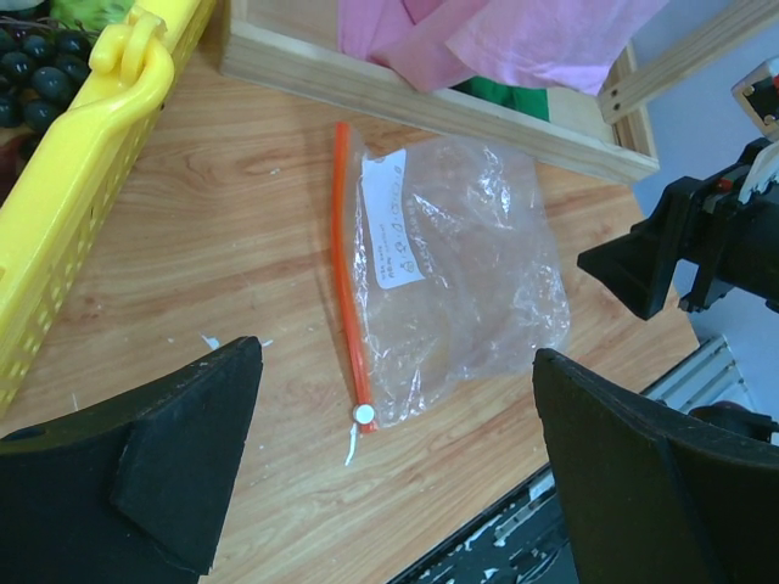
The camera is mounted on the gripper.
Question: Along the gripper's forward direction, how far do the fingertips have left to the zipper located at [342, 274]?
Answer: 190 millimeters

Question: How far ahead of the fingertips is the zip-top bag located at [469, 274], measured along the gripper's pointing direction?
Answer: 258 millimeters

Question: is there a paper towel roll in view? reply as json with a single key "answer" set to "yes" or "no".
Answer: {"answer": "no"}

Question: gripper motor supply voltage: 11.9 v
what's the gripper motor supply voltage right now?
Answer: the gripper motor supply voltage is 11.9 v.

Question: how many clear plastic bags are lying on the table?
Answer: there is one clear plastic bag on the table.

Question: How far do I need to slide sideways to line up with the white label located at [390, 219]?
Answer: Left 11 millimeters

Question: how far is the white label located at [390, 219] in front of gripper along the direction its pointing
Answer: 237 millimeters

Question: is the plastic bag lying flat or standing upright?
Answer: it's lying flat on the table.

